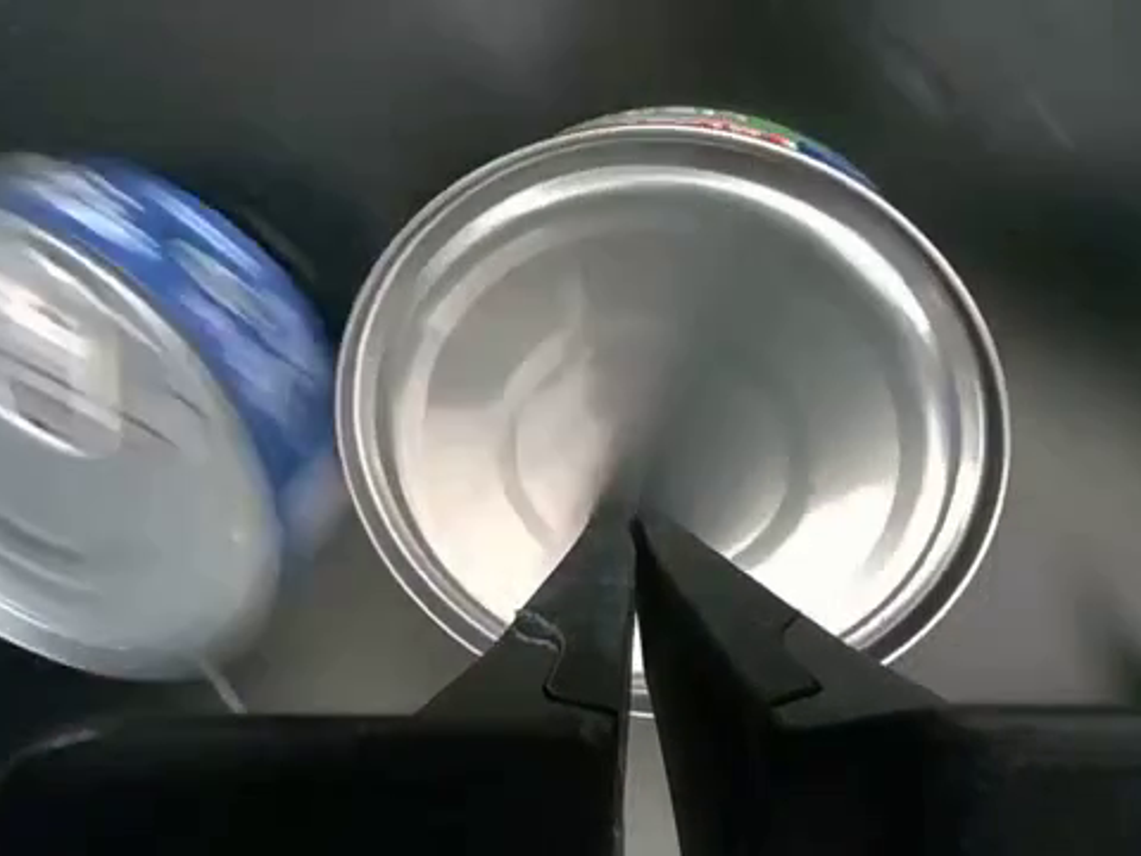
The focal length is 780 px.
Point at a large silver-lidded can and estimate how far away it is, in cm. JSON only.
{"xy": [666, 329], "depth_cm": 10.3}
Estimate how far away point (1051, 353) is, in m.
0.107
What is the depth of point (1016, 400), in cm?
11.1
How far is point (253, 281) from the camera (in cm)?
11.3
